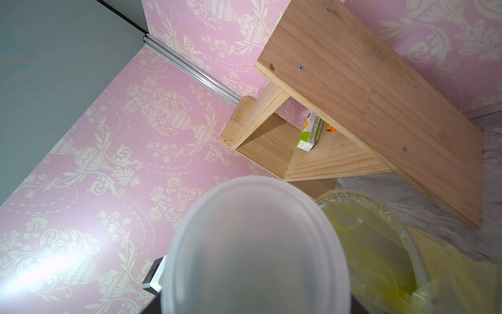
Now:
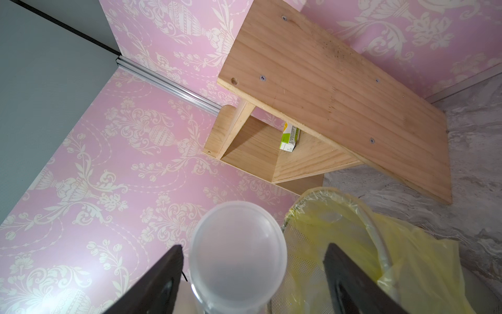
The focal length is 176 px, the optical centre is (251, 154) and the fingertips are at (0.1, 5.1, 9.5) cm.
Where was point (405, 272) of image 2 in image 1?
[444, 289]
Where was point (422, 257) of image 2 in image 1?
[458, 276]
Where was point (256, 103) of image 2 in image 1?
[291, 93]
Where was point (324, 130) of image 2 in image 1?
[357, 131]
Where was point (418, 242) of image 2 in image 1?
[451, 261]
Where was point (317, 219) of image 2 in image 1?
[335, 222]
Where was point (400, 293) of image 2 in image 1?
[437, 309]
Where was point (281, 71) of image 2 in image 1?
[321, 63]
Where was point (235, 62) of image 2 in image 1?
[276, 48]
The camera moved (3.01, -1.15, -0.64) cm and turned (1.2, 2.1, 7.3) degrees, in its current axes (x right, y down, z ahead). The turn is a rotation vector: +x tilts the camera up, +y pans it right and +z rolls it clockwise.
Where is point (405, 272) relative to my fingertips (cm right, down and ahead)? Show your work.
Same point in image 1: (444, 289)
Lens distortion: small
Corrected for the turn = (444, 289) rotated by (-1.2, -2.1, -7.3) degrees = (448, 265)
Disparity in x = 448 - 405 = 43 px
Pixels from centre = 448 - 251 = 197 px
Depth = (focal length · move right - pixels from centre · move ahead) / disparity = (176 · 3.01 - 197 · (-0.64)) / 43 = (529.76 - (-126.08)) / 43 = 655.84 / 43 = 15.3 cm
Right of the camera ≈ 13.4 cm
Down from the camera ≈ 9.6 cm
From the fingertips = (right, down, depth) - fingertips = (13.4, 9.6, 15.3) - (0.1, 5.1, 9.5) = (13.3, 4.5, 5.8) cm
Between the fingers? no
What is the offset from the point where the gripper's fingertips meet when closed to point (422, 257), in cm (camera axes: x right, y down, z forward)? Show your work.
Same point in image 1: (458, 276)
Lens distortion: small
Corrected for the turn = (458, 276) rotated by (-1.2, -2.1, -7.3) degrees = (459, 250)
Disparity in x = 459 - 422 = 37 px
Pixels from centre = 459 - 251 = 208 px
Depth = (focal length · move right - pixels from centre · move ahead) / disparity = (176 · 3.01 - 208 · (-0.64)) / 37 = (529.76 - (-133.12)) / 37 = 662.88 / 37 = 17.9 cm
Right of the camera ≈ 17.4 cm
Down from the camera ≈ 9.8 cm
From the fingertips = (right, down, depth) - fingertips = (17.4, 9.8, 17.9) - (0.1, 5.1, 9.5) = (17.3, 4.7, 8.4) cm
Between the fingers? no
